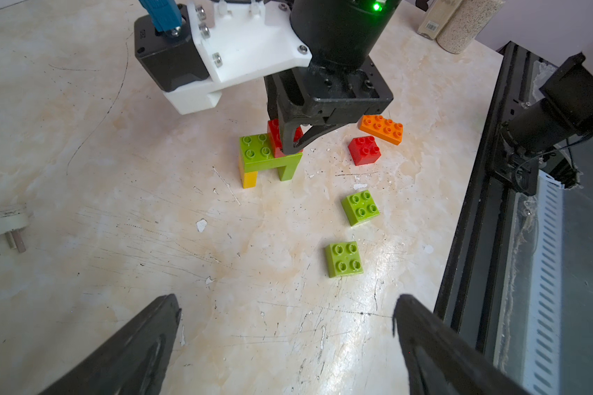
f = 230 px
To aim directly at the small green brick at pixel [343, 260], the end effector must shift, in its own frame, down.
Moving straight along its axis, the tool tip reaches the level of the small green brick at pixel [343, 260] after 12 cm.
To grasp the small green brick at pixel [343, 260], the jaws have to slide right.
